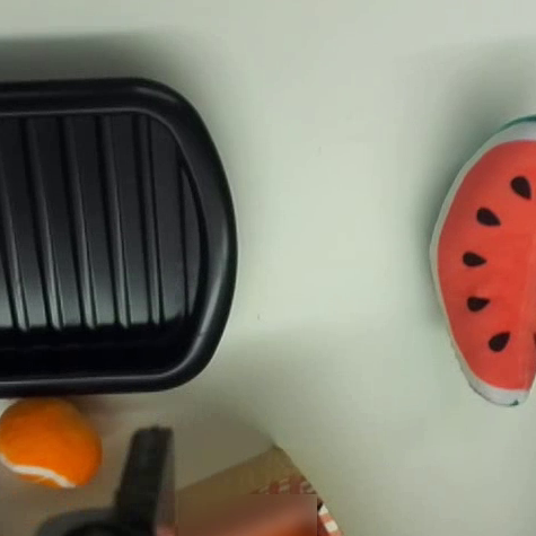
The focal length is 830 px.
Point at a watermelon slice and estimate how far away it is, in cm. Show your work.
Pixel: (497, 229)
Edge pixels: (470, 383), (518, 119)
Apparent size = sqrt((518 - 470)**2 + (383 - 119)**2) = 268 px
True size ~ 12.4 cm
Depth = focal length * true size / apparent size = 830 * 12.4 / 268 = 38.4 cm
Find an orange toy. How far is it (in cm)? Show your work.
Pixel: (45, 438)
Edge pixels: (47, 398), (47, 484)
Apparent size = 484 - 398 = 86 px
True size ~ 4.3 cm
Depth = focal length * true size / apparent size = 830 * 4.3 / 86 = 41.5 cm
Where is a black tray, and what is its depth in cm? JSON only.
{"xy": [61, 173], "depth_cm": 39.4}
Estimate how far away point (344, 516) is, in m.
0.491
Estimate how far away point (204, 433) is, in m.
0.463
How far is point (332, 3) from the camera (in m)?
0.373
